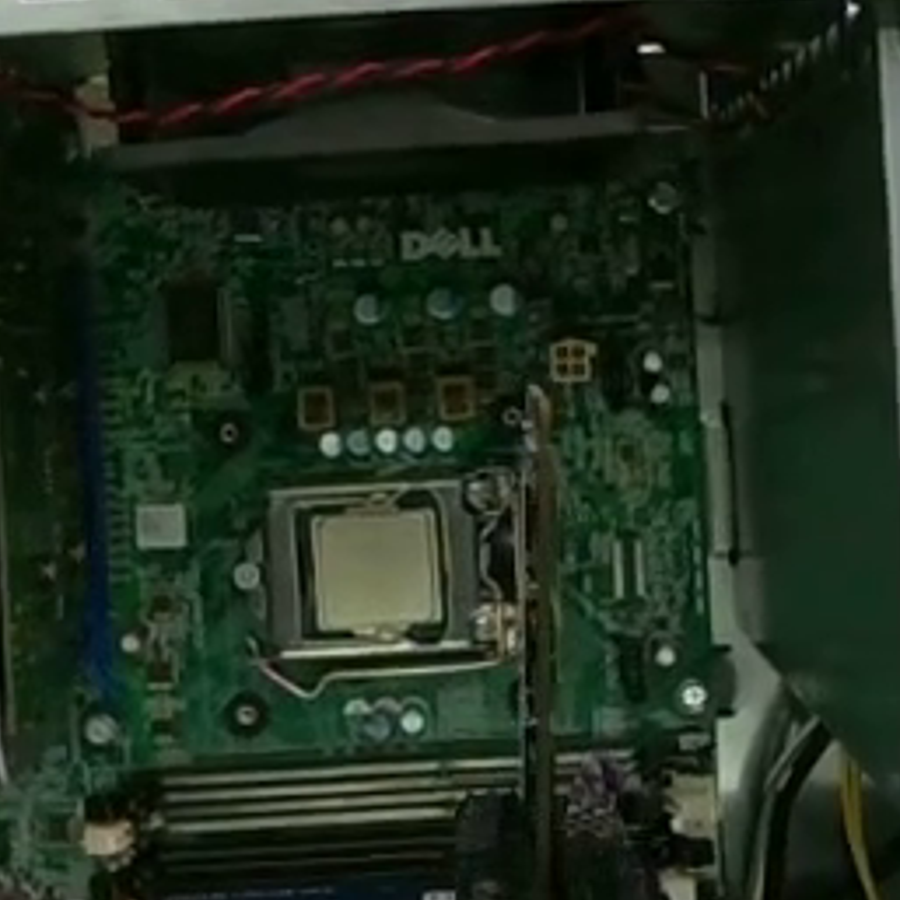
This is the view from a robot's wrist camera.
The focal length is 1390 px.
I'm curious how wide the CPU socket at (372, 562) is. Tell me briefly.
Something like 5.5 cm.
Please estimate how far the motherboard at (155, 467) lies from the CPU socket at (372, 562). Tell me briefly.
roughly 6.3 cm
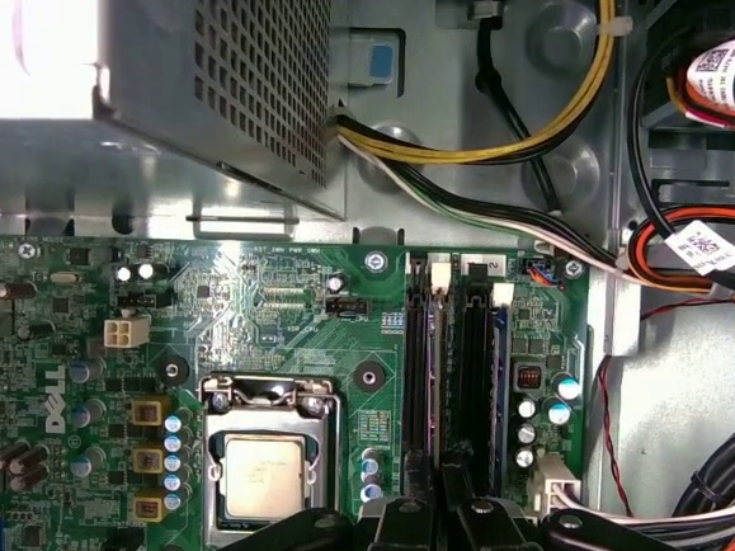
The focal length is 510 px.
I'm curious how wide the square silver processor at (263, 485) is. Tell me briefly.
Something like 3.1 cm.
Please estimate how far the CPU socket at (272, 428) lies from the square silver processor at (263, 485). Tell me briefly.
roughly 2.2 cm
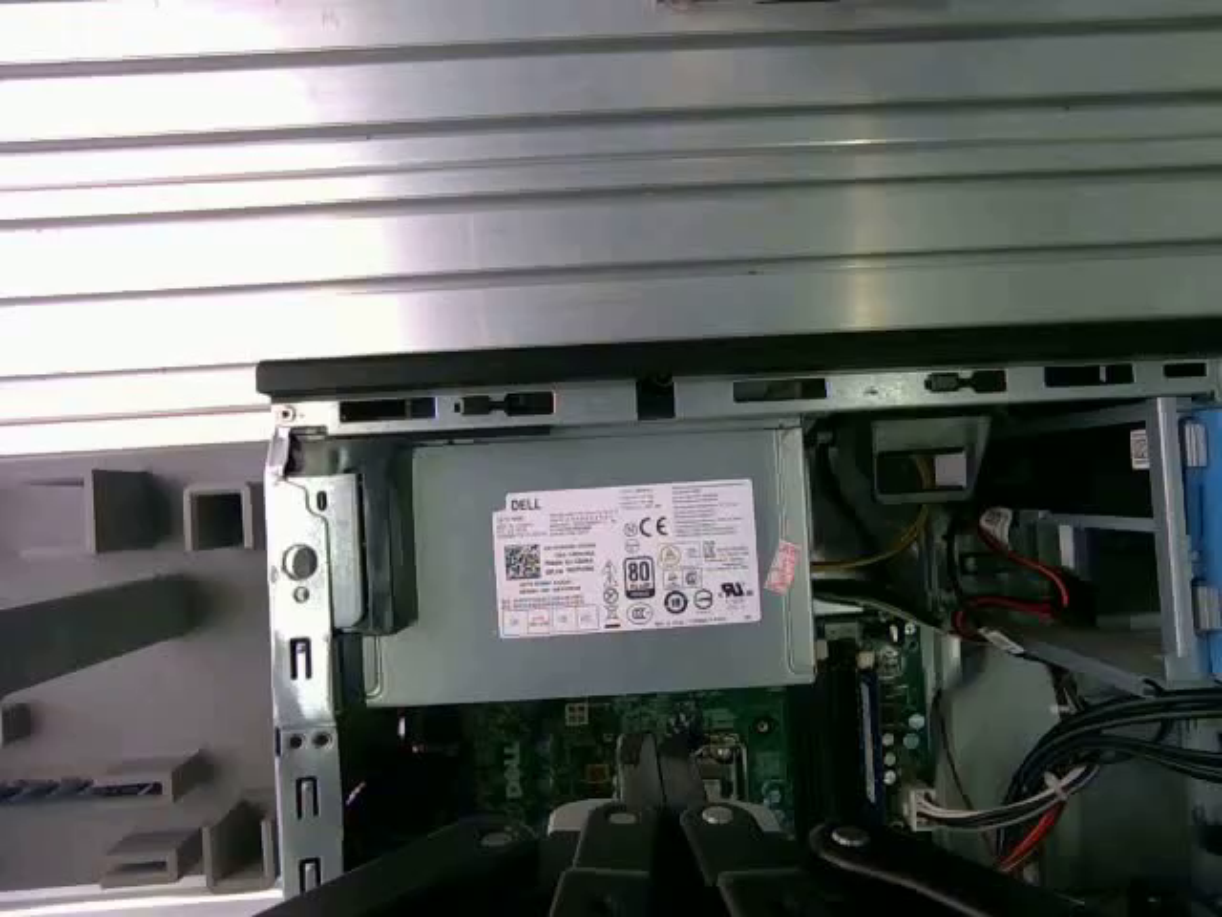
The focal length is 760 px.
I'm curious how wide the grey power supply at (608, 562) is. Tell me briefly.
Something like 7.7 cm.
